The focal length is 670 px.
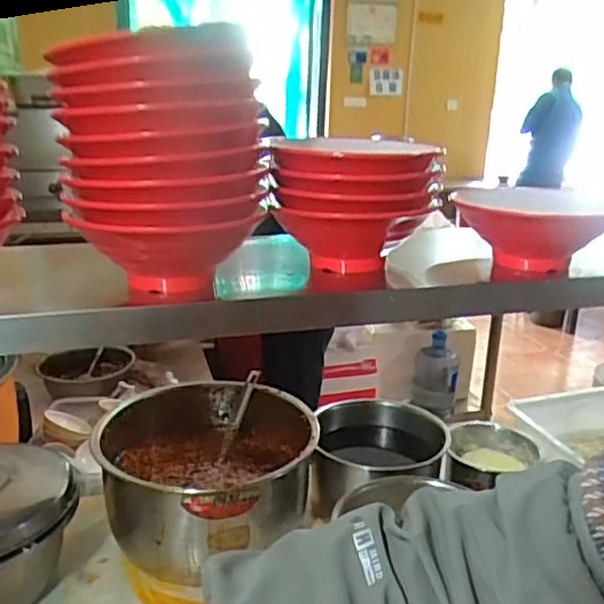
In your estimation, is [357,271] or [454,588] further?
[357,271]

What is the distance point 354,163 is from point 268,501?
0.399 metres

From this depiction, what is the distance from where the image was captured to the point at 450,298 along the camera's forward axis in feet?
2.299

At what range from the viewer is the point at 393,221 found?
2.260 feet

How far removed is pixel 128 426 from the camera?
92.8 cm

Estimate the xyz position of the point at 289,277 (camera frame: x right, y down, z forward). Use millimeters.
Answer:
(-14, -28, 764)

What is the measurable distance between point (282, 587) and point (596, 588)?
0.145 metres

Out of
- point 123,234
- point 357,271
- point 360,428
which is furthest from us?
point 360,428

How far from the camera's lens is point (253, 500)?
770mm

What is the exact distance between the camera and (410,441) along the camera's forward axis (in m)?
1.056

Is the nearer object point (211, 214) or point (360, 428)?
point (211, 214)

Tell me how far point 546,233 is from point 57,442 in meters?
0.881

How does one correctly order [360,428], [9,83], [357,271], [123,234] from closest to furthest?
[123,234]
[357,271]
[360,428]
[9,83]

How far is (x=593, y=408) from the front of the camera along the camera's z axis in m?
1.142

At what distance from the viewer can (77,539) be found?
2.938 ft

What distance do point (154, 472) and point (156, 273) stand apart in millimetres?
360

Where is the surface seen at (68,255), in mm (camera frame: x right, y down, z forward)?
(-310, -62, 883)

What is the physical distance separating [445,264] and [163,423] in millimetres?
493

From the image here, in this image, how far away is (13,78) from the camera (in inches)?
83.56

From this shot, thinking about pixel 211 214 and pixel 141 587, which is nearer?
pixel 211 214

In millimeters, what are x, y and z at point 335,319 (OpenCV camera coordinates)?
(34, 18, 678)

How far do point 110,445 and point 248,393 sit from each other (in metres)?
0.214

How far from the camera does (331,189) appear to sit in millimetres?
655
